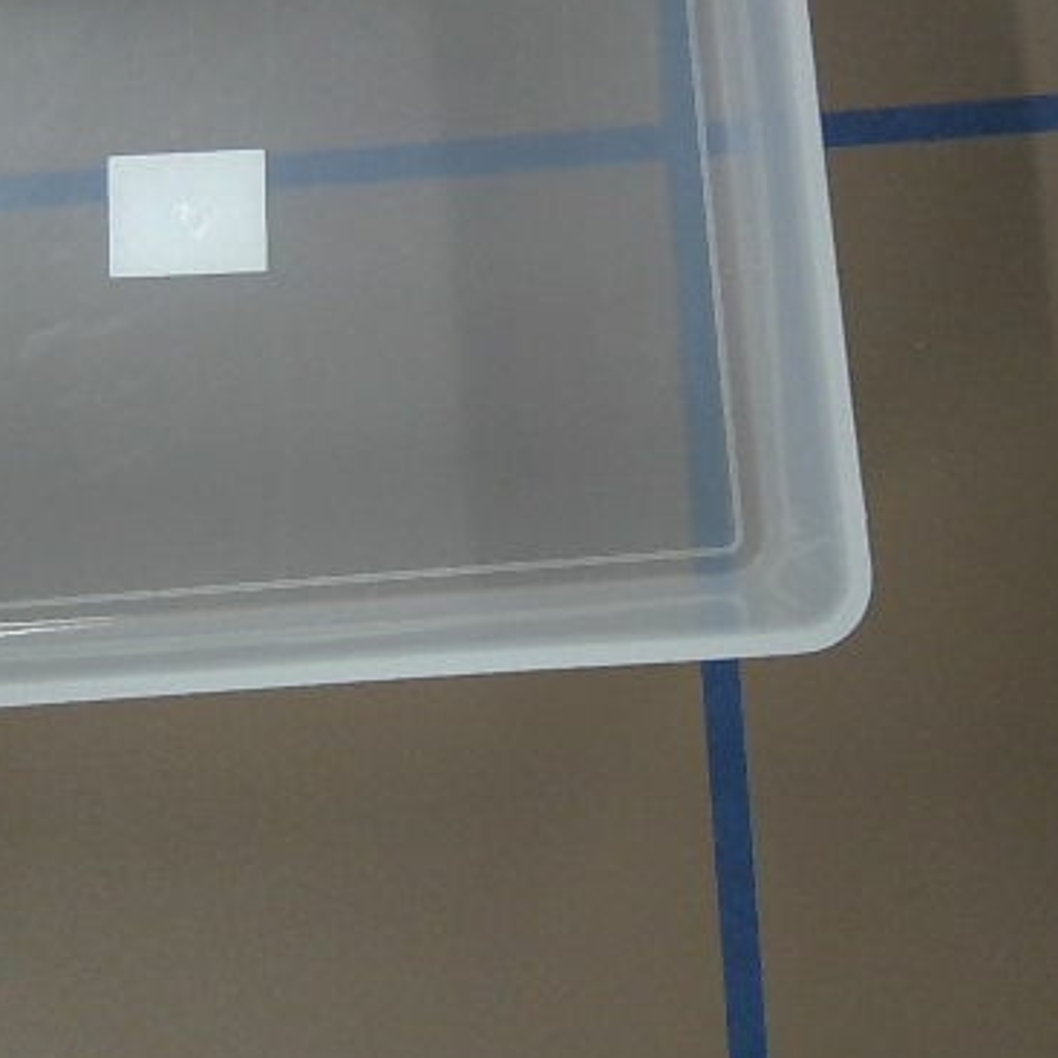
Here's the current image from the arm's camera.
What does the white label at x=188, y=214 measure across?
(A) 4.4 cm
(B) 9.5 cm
A
